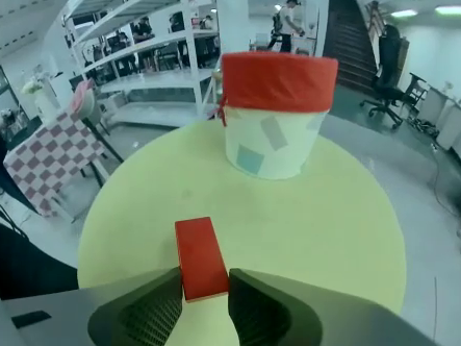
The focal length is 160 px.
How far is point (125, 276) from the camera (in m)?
0.174
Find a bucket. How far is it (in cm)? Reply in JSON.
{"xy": [279, 108], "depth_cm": 16.8}
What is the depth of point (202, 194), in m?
0.253
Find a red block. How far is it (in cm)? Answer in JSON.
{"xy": [203, 257], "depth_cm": 12.0}
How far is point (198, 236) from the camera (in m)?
0.132
